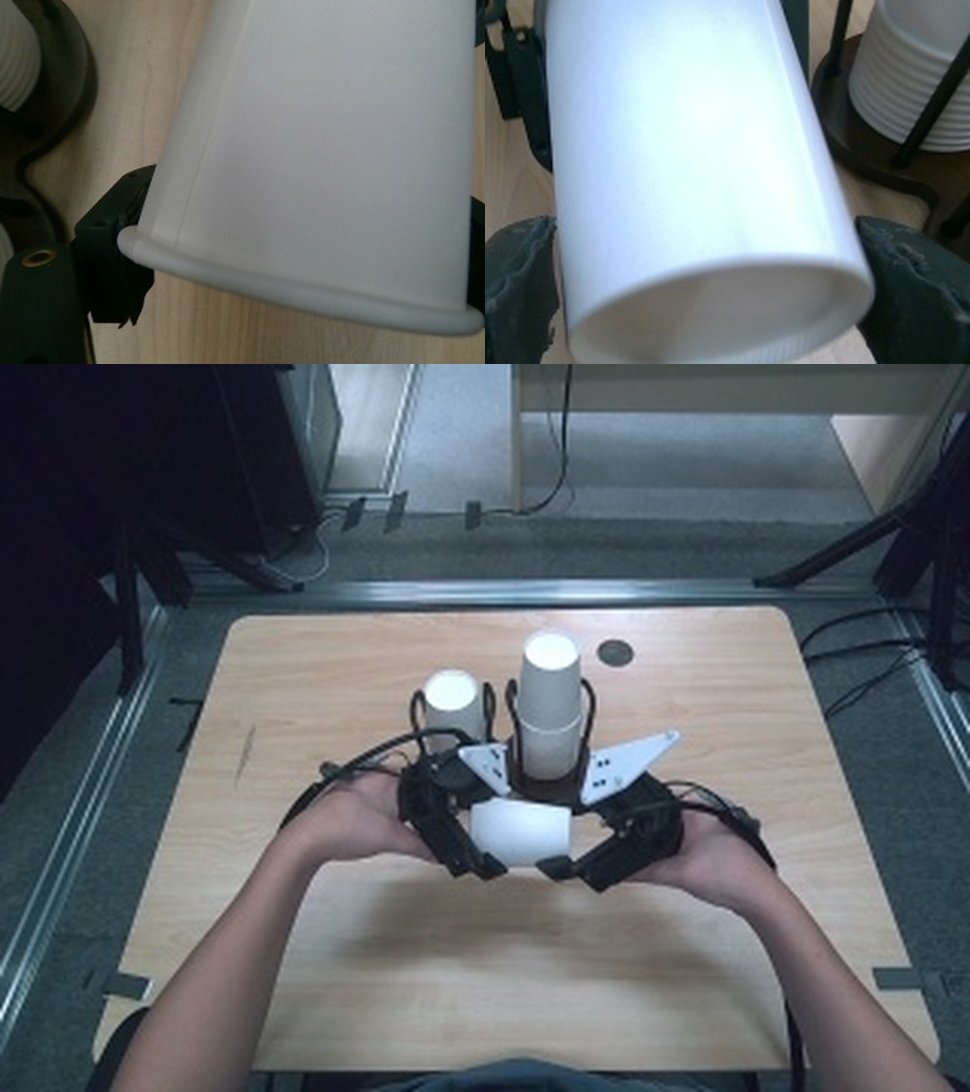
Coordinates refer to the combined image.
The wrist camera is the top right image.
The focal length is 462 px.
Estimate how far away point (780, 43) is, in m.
0.085
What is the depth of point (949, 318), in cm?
6.6
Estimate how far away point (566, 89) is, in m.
0.105
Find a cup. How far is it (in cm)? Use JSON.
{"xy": [697, 199], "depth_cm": 6.9}
